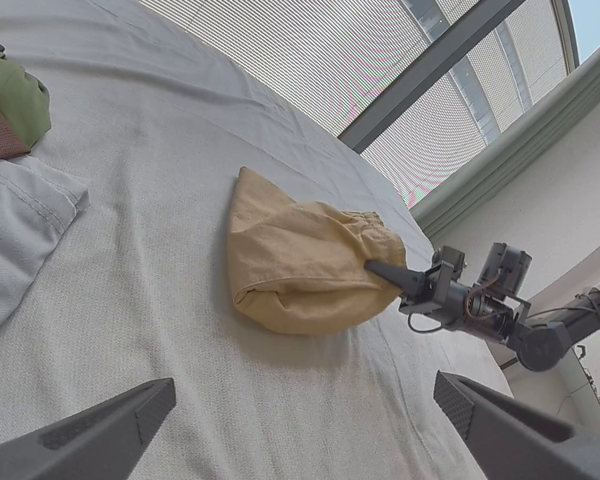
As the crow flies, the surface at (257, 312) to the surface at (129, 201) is 6.7 inches.
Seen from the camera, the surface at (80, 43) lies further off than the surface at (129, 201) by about 2.9 inches.
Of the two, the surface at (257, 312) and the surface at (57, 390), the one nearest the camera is the surface at (57, 390).
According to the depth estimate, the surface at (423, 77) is 47.2 inches from the camera.
